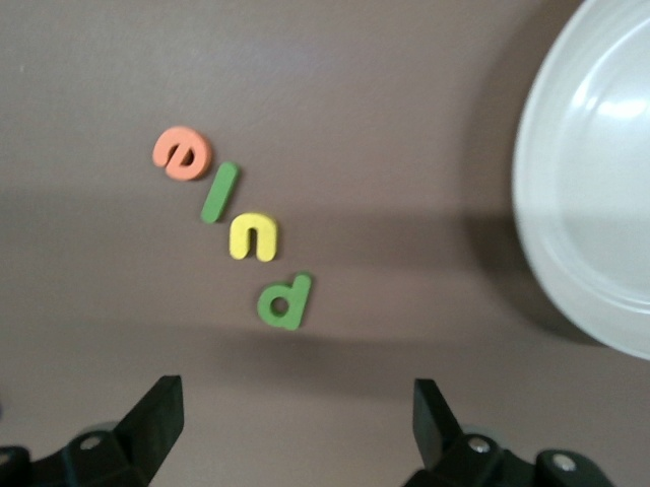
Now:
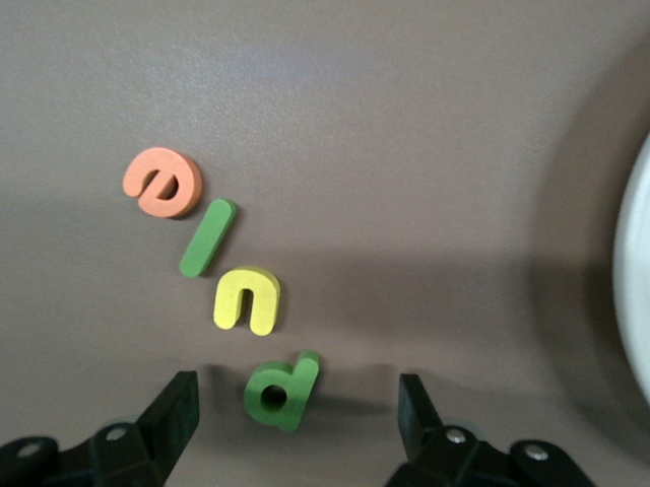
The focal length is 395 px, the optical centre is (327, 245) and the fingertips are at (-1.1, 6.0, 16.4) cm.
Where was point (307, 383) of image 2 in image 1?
[303, 293]
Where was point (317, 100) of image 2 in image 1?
[291, 81]
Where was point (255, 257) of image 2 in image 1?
[256, 204]
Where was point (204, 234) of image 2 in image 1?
[217, 190]
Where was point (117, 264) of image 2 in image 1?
[153, 218]
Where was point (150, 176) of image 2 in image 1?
[173, 149]
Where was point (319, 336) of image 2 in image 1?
[309, 260]
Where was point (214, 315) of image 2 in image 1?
[230, 249]
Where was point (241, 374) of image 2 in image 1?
[254, 292]
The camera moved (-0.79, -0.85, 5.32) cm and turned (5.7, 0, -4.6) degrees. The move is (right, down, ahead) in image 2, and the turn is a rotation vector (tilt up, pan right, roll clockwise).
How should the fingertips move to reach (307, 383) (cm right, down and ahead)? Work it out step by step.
Same point in image 1: (303, 293)
Lens distortion: small
Corrected for the turn = (303, 293) rotated by (-5.7, 0, 4.6) degrees = (297, 331)
Shift in y = 331 - 383 = -52 px
Pixels from centre = 331 - 245 = 86 px
Depth = (focal length * move down - pixels from centre * move ahead) / shift = (395 * (-0.85) - 86 * 5.32) / (-52) = (-335.75 - 457.52) / (-52) = -793.27 / (-52) = 15.3 cm
Right of the camera = (x - centre x) * depth / focal length = (307 - 327) * 15.3 / 395 = -0.8 cm
Down from the camera = (y - centre y) * depth / focal length = (383 - 245) * 15.3 / 395 = 5.3 cm
Offset = (right, down, depth) - fingertips = (-0.8, 5.3, 15.3) - (-1.1, 6.0, 16.4) = (0.3, -0.7, -1.1) cm
Would the fingertips close on that exact spot? yes
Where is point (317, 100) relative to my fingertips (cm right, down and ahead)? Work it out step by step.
Same point in image 1: (291, 81)
Lens distortion: small
Corrected for the turn = (291, 81) rotated by (-5.7, 0, 4.6) degrees = (304, 123)
Shift in y = 123 - 100 = 23 px
Pixels from centre = 123 - 245 = -122 px
Depth = (focal length * move down - pixels from centre * move ahead) / shift = (395 * (-0.85) - (-122) * 5.32) / 23 = (-335.75 - (-649.04)) / 23 = 313.29 / 23 = 13.6 cm
Right of the camera = (x - centre x) * depth / focal length = (317 - 327) * 13.6 / 395 = -0.3 cm
Down from the camera = (y - centre y) * depth / focal length = (100 - 245) * 13.6 / 395 = -5.0 cm
Offset = (right, down, depth) - fingertips = (-0.3, -5.0, 13.6) - (-1.1, 6.0, 16.4) = (0.8, -11.0, -2.8) cm
Would the fingertips close on that exact spot? no
